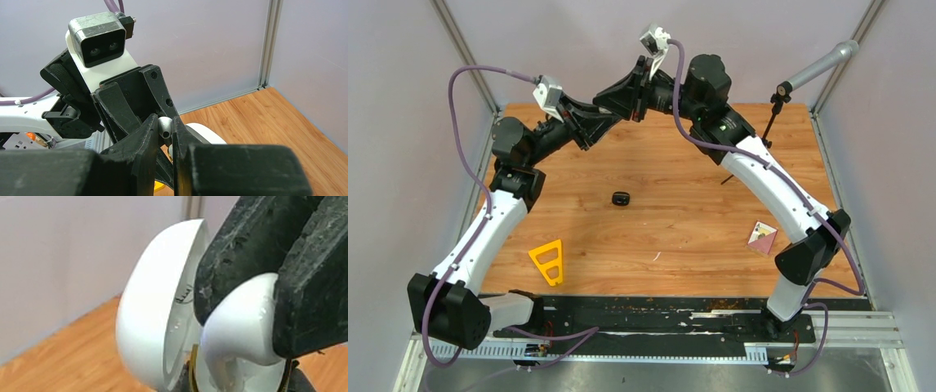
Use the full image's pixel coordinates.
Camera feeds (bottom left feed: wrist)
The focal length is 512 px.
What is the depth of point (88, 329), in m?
0.801
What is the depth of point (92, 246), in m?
0.779
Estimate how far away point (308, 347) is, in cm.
8.4
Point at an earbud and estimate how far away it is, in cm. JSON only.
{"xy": [241, 333], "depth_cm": 8.6}
